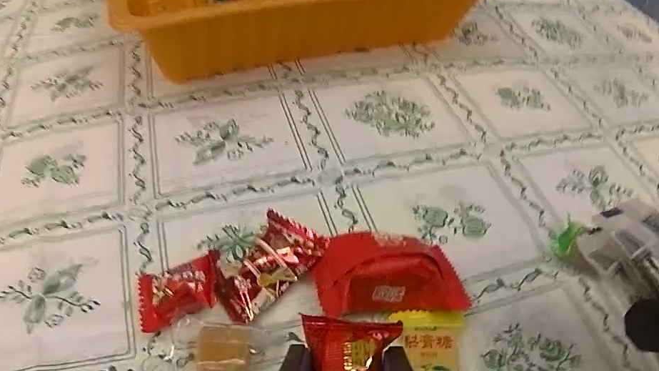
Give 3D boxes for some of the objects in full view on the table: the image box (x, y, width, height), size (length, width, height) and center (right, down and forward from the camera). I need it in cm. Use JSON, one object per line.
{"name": "red snack package", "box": [138, 250, 81, 83], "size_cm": [3.7, 2.7, 2.0], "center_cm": [-6.4, 4.5, 21.5]}
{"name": "red snack package", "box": [313, 232, 158, 85], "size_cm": [6.3, 3.0, 3.0], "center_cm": [2.6, 4.0, 22.0]}
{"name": "red snack package", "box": [216, 210, 111, 114], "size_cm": [4.8, 2.9, 1.6], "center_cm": [-2.7, 3.8, 22.8]}

